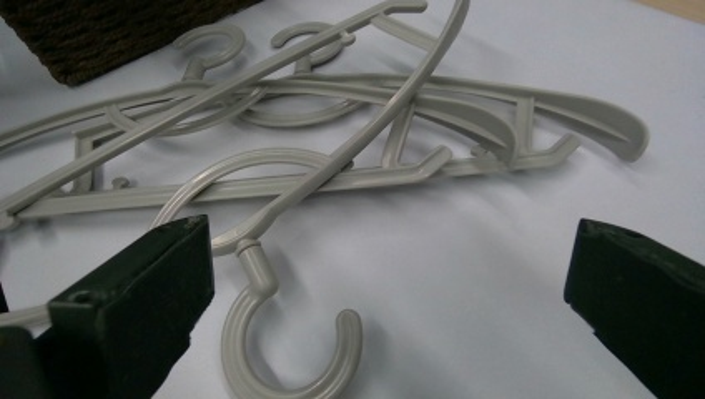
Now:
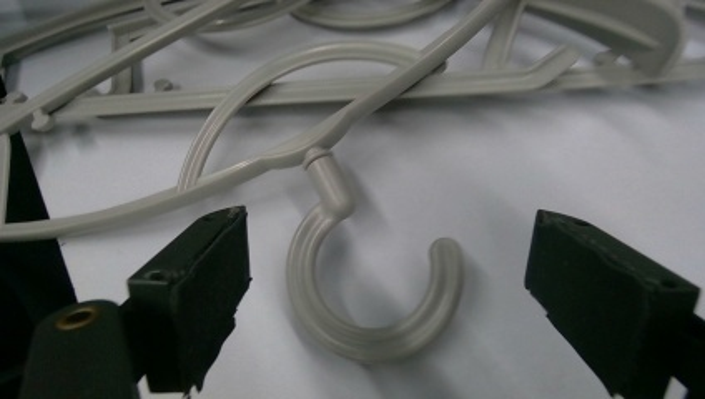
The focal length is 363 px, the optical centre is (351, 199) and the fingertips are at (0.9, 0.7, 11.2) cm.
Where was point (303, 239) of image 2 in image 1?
[235, 316]
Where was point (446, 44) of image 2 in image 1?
[349, 149]
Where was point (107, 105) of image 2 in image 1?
[68, 205]
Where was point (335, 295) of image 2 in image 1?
[264, 361]
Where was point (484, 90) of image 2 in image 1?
[383, 183]
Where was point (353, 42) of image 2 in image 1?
[279, 148]
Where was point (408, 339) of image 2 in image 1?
[317, 398]
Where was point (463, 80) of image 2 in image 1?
[366, 175]
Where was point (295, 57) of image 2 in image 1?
[232, 160]
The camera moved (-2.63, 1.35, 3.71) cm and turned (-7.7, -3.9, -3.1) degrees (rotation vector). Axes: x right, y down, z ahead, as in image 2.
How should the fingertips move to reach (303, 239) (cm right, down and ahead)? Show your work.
In image 1: (235, 316)
Lens distortion: small
With the camera's turn undone = (235, 316) rotated by (7.7, 3.9, 3.1) degrees = (260, 257)
Parallax in x = 260 - 303 = -43 px
Pixels from centre = 260 - 351 = -91 px
Depth = (focal length · move right - pixels from centre · move ahead) / parallax = (363 · (-2.63) - (-91) · 3.71) / (-43) = (-954.69 - (-337.61)) / (-43) = -617.08 / (-43) = 14.4 cm
Right of the camera = (x - centre x) · depth / focal length = (303 - 351) · 14.4 / 363 = -1.9 cm
Down from the camera = (y - centre y) · depth / focal length = (239 - 199) · 14.4 / 363 = 1.6 cm
From the fingertips = (right, down, depth) - fingertips = (-1.9, 1.6, 14.4) - (0.9, 0.7, 11.2) = (-2.8, 0.9, 3.2) cm
Between the fingers? no
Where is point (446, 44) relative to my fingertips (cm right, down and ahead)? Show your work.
In image 1: (349, 149)
Lens distortion: small
With the camera's turn undone = (349, 149) rotated by (7.7, 3.9, 3.1) degrees = (378, 99)
Parallax in x = 378 - 446 = -68 px
Pixels from centre = 378 - 351 = 27 px
Depth = (focal length · move right - pixels from centre · move ahead) / parallax = (363 · (-2.63) - 27 · 3.71) / (-68) = (-954.69 - 100.17) / (-68) = -1054.86 / (-68) = 15.5 cm
Right of the camera = (x - centre x) · depth / focal length = (446 - 351) · 15.5 / 363 = 4.1 cm
Down from the camera = (y - centre y) · depth / focal length = (44 - 199) · 15.5 / 363 = -6.6 cm
From the fingertips = (right, down, depth) - fingertips = (4.1, -6.6, 15.5) - (0.9, 0.7, 11.2) = (3.2, -7.3, 4.3) cm
Between the fingers? no
